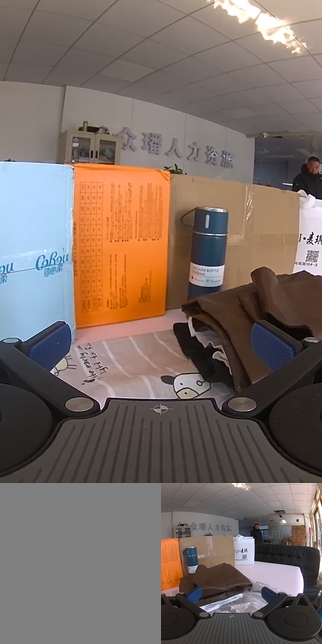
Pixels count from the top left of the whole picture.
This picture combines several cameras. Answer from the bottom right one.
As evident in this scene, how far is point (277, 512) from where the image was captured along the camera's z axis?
164.88 inches

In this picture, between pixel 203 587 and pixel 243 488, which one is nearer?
pixel 203 587

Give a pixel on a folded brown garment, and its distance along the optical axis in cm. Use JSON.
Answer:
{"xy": [220, 580], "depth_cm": 29.3}

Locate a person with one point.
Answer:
(256,533)

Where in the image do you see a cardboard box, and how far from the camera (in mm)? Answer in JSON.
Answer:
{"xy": [211, 550], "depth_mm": 593}

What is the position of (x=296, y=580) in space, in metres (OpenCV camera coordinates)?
(0.337, 0.101, 0.488)

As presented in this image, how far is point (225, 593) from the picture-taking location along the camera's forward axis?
28.5 centimetres

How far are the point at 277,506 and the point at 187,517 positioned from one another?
4104mm

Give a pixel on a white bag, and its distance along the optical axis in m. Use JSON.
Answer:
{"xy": [244, 551], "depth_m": 0.834}

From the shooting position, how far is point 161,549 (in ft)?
1.163

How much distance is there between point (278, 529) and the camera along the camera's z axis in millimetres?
6005

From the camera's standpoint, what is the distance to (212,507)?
135.70 inches

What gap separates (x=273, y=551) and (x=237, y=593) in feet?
5.205

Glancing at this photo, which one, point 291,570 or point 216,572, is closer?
point 216,572

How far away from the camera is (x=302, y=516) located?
4.016 metres

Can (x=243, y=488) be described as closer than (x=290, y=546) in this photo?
No

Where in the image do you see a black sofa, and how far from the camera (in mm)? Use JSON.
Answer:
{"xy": [289, 559], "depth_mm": 1499}

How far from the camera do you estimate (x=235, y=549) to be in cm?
81.3

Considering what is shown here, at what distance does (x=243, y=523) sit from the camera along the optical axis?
615.9 cm

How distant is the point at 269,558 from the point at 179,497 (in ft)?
10.438

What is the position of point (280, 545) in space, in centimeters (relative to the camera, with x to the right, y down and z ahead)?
(74.7, -34.5, 163.0)

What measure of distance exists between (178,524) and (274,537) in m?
5.997
